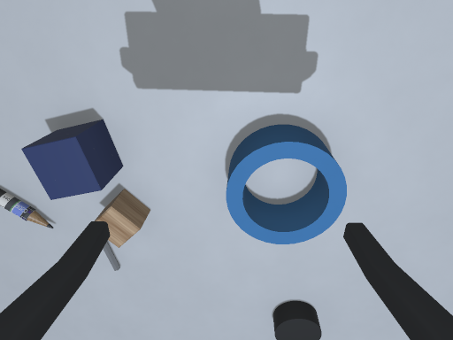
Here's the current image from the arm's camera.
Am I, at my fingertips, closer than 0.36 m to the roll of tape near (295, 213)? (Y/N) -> Y
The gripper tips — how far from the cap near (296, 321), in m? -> I estimate 0.291 m.
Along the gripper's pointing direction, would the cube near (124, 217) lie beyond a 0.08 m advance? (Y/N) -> Y
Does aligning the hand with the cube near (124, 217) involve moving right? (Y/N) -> N
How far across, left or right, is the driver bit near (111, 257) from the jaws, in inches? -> Close to 5.6 in to the left.
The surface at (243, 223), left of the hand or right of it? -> It's right for the surface at (243, 223).
